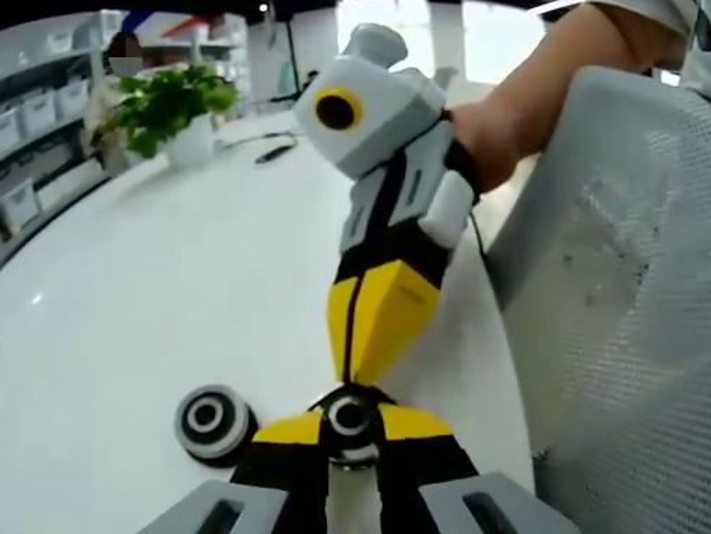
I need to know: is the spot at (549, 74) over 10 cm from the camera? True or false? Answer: true
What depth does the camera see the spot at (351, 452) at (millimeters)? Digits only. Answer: 110
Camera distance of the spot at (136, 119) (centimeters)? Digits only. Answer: 50.1
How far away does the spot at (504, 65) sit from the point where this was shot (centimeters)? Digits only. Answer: 322.3
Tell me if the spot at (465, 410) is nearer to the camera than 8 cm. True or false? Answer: false
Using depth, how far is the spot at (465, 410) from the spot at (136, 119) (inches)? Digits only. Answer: 31.9
